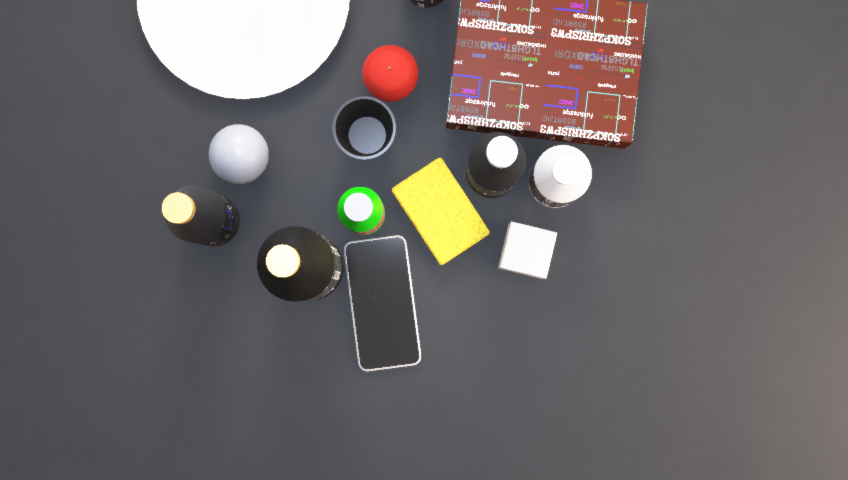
The direct distance between the cup at [364, 127] and the bottle at [559, 176] works out to 0.26 m.
Seen from the camera, the ball at [238, 154] lies at a depth of 1.54 m.
The camera depth at the bottle at [559, 176] is 1.46 m.
The vector from the spot at [18, 129] to the ball at [238, 154] has a length of 0.27 m.
Going straight from the spot at [580, 186] to the spot at [47, 404] covers 0.65 m.
In camera coordinates, the spot at [601, 459] has a depth of 1.59 m.
As the crow flies, the spot at [598, 72] to the spot at [593, 150] is 0.10 m.
The range from the camera to the cup at [364, 127] is 1.60 m.
